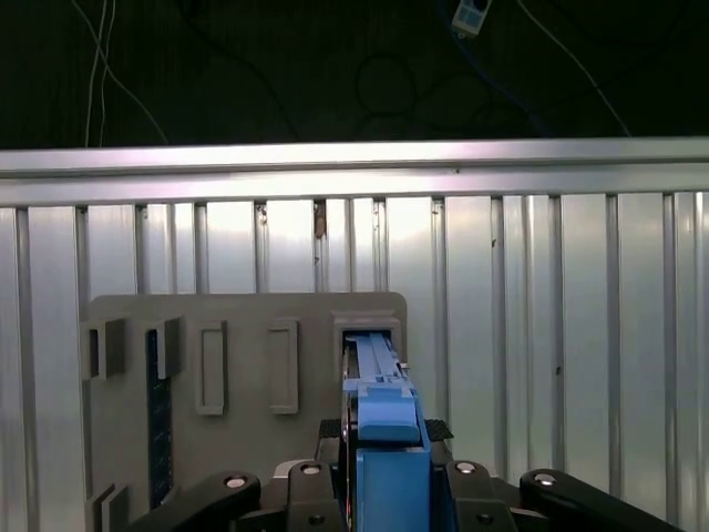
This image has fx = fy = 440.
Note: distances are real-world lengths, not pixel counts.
the spot at <381, 173> to the spot at <296, 489> dist: 22.9 cm
camera-to-spot at <610, 336> distance: 30.1 cm
distance camera to the spot at <274, 113>: 111.2 cm
distance from camera to the spot at <692, 407>: 30.0 cm
est. distance the spot at <610, 336> to the spot at <551, 384>: 5.3 cm
depth of the spot at <551, 384>: 30.0 cm
